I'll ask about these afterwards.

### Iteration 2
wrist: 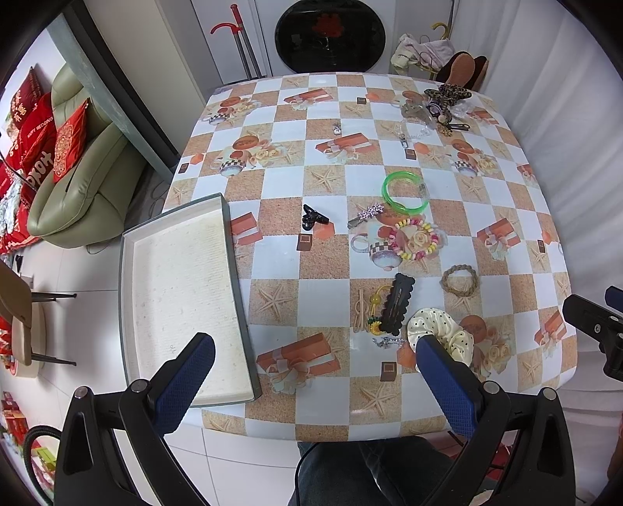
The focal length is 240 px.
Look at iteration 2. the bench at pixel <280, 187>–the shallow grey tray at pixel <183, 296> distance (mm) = 225
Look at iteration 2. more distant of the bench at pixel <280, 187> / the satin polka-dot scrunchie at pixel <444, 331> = bench

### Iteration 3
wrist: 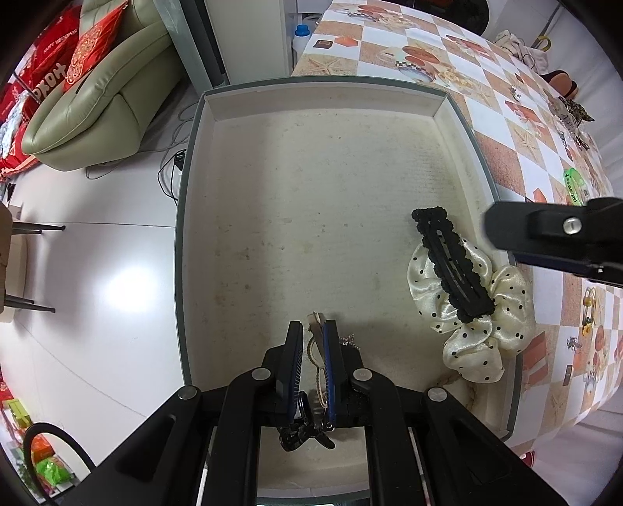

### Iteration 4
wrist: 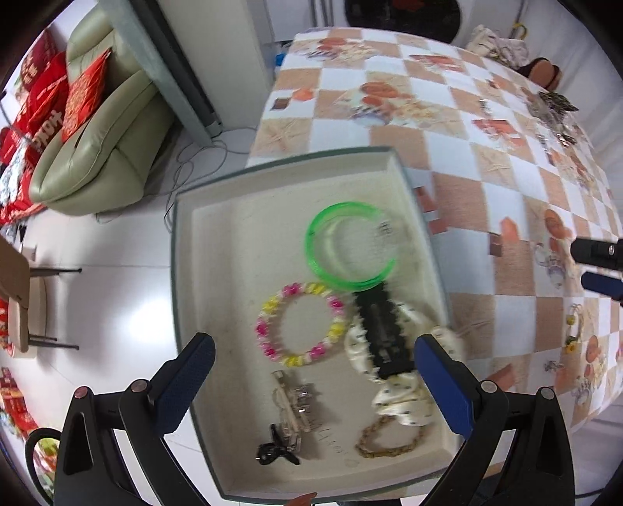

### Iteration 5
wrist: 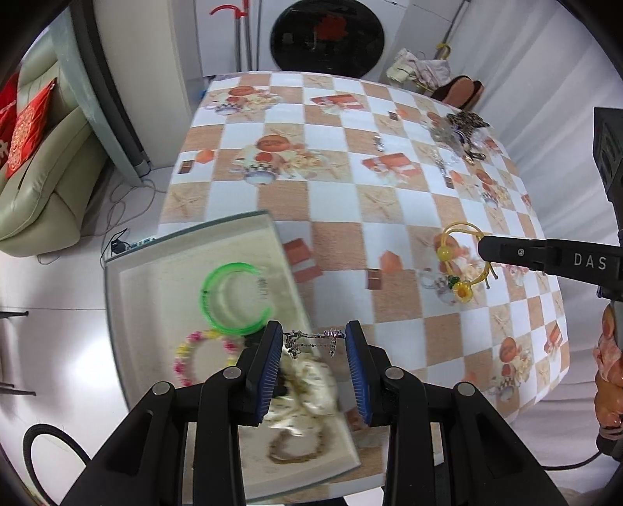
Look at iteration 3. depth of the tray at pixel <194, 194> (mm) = 135
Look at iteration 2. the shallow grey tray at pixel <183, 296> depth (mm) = 315

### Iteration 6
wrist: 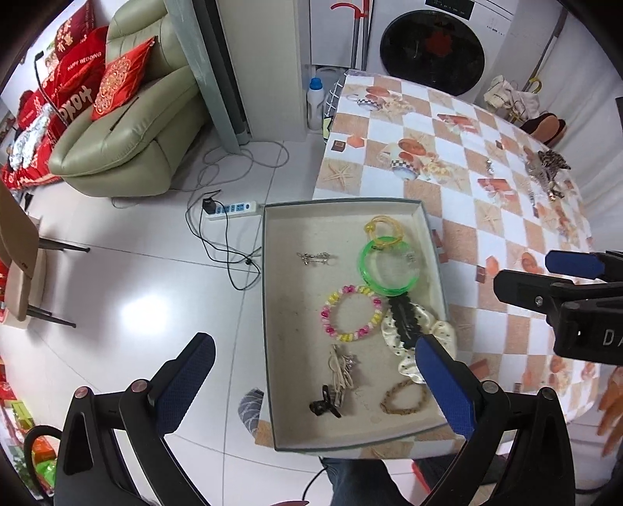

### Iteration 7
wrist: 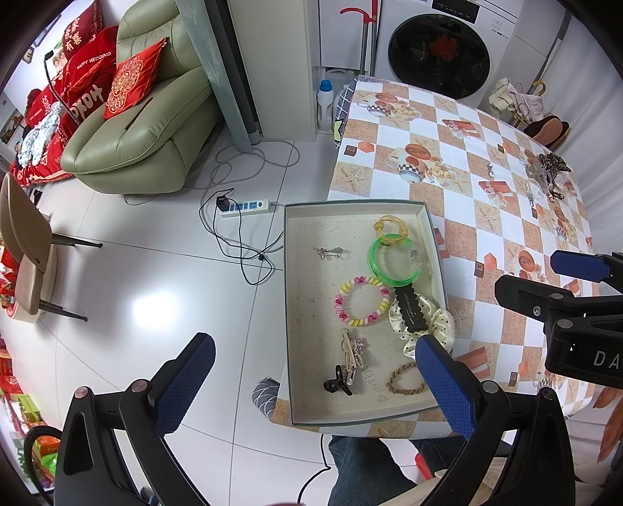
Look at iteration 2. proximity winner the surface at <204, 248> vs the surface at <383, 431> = surface at <383, 431>
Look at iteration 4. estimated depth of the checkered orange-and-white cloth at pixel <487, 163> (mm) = 219
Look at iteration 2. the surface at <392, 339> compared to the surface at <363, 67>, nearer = surface at <392, 339>
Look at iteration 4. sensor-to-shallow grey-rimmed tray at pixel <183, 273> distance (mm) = 190
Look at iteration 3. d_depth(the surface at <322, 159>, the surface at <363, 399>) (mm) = 92
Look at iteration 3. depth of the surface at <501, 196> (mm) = 170
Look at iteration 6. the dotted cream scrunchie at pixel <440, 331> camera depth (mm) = 239
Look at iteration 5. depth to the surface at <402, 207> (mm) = 325
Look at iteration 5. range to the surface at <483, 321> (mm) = 287
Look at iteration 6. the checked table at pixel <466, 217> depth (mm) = 326
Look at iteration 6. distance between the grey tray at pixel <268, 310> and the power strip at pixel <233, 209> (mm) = 772
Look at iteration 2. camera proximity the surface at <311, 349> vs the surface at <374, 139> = surface at <311, 349>
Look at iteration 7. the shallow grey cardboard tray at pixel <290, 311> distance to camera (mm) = 303
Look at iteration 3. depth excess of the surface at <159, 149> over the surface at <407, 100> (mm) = 627
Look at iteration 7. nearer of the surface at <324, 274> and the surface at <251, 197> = surface at <324, 274>
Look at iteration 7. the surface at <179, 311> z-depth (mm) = 892
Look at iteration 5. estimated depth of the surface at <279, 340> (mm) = 112
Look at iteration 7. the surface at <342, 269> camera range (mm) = 331
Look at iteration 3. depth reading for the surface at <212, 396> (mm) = 71
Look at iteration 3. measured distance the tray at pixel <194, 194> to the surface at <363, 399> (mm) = 145
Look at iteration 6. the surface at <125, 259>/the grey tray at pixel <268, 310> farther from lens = surface at <125, 259>
